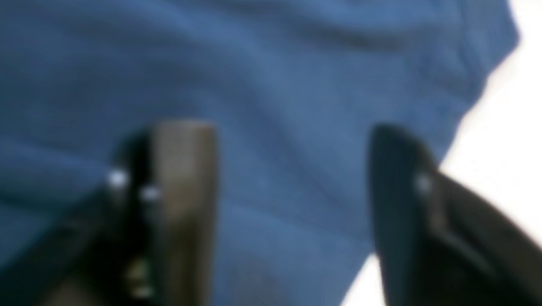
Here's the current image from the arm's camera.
**Question:** i need the depth for pixel column 466, row 57
Give it in centimetres.
**Answer:** About 19.1 cm

**Question:** Range to pixel column 518, row 156 in centimetres?
**Answer:** About 19.5 cm

**Question:** I'm wondering how far pixel column 466, row 57 is from pixel column 231, row 277. Give it in centimetres.
**Answer:** About 12.2 cm

**Question:** Check: pixel column 130, row 117 nearer than 7 cm to camera?
**Answer:** No

**Question:** Pixel column 304, row 192 — depth in centimetres?
**Answer:** About 17.2 cm

**Question:** 7 cm — is pixel column 27, row 114 closer than that to the camera?
**Answer:** No

**Question:** Depth to pixel column 251, row 104, please. Give it in centimetres.
**Answer:** About 16.9 cm

**Question:** What's the depth to pixel column 231, row 277 in centimetres?
**Answer:** About 16.4 cm

